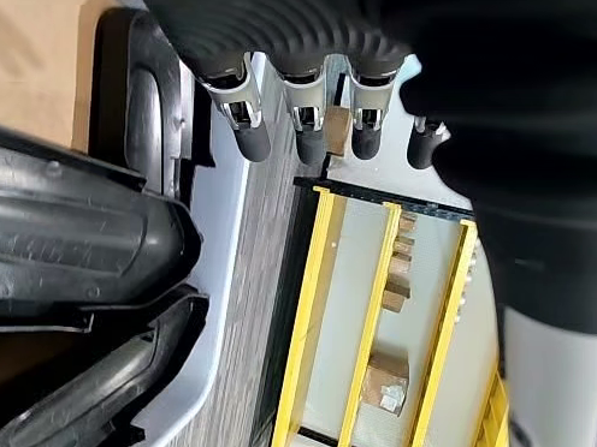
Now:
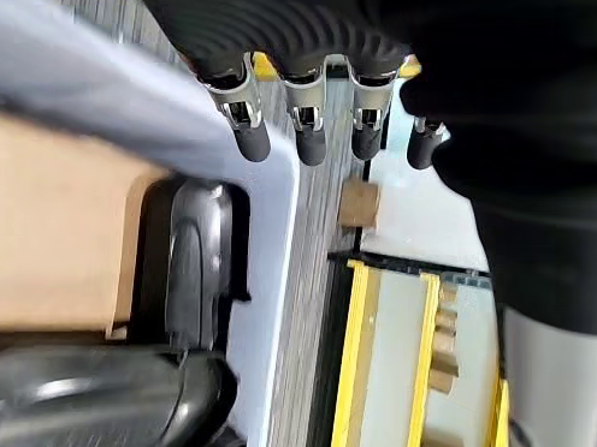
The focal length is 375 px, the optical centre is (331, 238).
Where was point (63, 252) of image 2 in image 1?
[13, 56]
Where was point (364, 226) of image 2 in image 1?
[332, 153]
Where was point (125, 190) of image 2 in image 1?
[78, 8]
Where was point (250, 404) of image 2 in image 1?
[213, 264]
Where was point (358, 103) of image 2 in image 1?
on the gripper
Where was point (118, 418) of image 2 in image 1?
[79, 240]
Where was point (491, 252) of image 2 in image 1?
on the gripper
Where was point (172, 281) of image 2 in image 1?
[133, 116]
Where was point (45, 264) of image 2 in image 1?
out of view
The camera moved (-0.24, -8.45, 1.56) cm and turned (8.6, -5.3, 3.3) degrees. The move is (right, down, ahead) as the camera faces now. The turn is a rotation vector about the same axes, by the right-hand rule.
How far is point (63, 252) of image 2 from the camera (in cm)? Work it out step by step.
Same point in image 1: (13, 56)
Lens distortion: small
Without the rotation = (13, 56) rotated by (-8.6, 5.3, -3.3) degrees = (76, 146)
Shift in y = 146 - 252 = -106 px
Pixels from centre = 146 - 238 = -92 px
Depth = (focal length × move down - pixels from centre × move ahead) / shift = (375 × (-8.45) - (-92) × 1.56) / (-106) = (-3168.75 - (-143.52)) / (-106) = -3025.23 / (-106) = 28.5 cm
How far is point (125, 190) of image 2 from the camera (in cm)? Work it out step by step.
Same point in image 1: (78, 8)
Lens distortion: small
Without the rotation = (78, 8) rotated by (-8.6, 5.3, -3.3) degrees = (131, 101)
Shift in y = 101 - 190 = -89 px
Pixels from centre = 101 - 238 = -137 px
Depth = (focal length × move down - pixels from centre × move ahead) / shift = (375 × (-8.45) - (-137) × 1.56) / (-89) = (-3168.75 - (-213.72)) / (-89) = -2955.03 / (-89) = 33.2 cm
